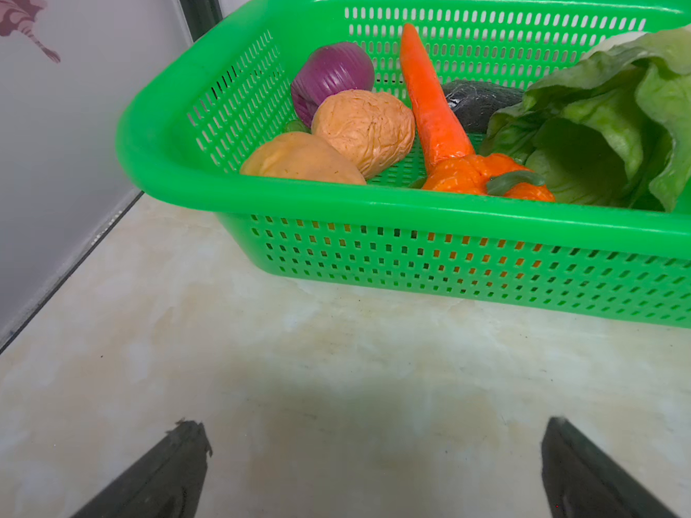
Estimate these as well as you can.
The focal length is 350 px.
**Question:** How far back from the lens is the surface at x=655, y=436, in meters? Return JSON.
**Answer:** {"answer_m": 0.15}

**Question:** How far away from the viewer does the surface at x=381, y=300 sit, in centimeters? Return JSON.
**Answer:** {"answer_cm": 21}

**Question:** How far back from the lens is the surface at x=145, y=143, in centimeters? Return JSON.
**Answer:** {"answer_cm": 16}

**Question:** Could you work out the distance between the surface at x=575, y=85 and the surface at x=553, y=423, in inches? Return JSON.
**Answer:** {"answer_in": 6}

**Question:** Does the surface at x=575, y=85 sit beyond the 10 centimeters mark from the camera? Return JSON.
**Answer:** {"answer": true}

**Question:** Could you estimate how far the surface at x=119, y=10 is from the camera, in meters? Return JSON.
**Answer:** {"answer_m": 0.31}

